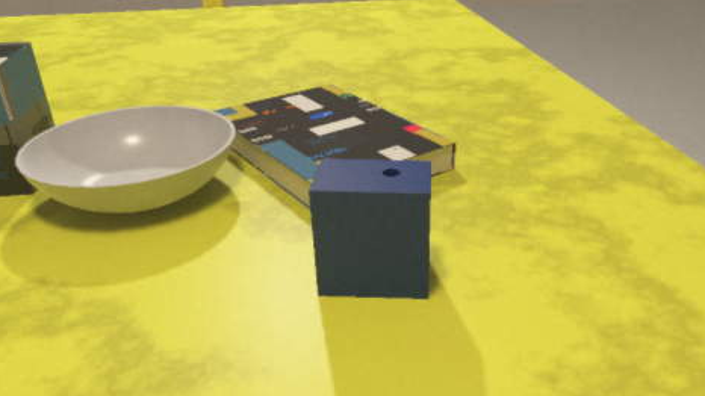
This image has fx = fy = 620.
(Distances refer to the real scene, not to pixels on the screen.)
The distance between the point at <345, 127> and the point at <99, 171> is 20.9 cm.
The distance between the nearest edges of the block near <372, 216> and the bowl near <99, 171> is 11.0 cm.
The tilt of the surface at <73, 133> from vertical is 24 deg.
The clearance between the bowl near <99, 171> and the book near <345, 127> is 1.7 cm.
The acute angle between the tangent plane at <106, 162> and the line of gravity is 57 deg.
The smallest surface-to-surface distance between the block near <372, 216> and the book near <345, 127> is 5.5 cm.
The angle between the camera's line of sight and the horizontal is 28 deg.
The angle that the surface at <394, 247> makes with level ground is 90 deg.
